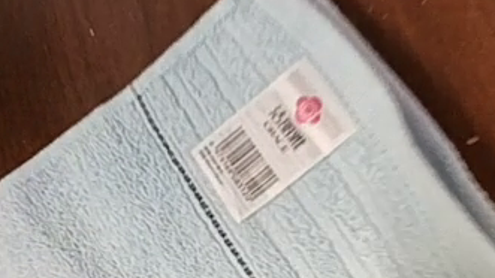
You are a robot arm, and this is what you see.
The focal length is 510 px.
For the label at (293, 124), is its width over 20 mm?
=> yes
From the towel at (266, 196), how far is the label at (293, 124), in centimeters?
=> As the crow flies, the towel at (266, 196) to the label at (293, 124) is 2.5 cm.
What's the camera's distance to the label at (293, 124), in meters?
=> The depth of the label at (293, 124) is 0.163 m.
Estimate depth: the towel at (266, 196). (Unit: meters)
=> From the lens, the towel at (266, 196) is about 0.160 m away.
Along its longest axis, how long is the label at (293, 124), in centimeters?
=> The physical length of the label at (293, 124) comes to roughly 5.0 cm.
